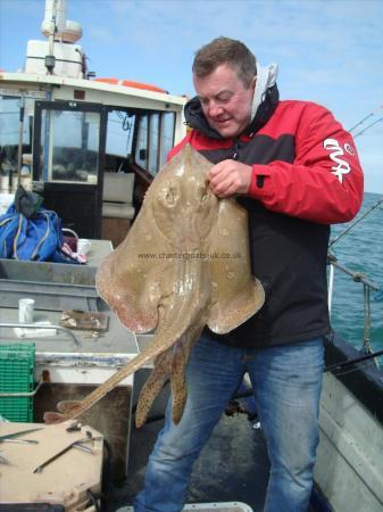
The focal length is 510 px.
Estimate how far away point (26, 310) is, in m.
3.48
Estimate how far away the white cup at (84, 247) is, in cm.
520.3
